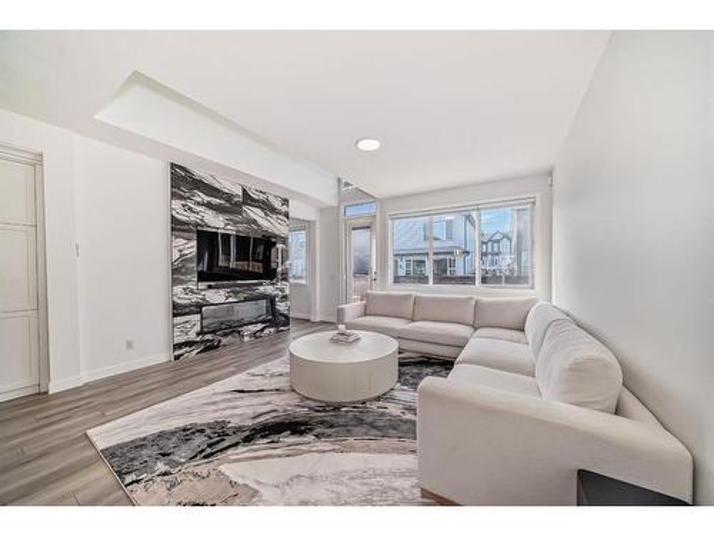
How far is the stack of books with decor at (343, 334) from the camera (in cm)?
268.8
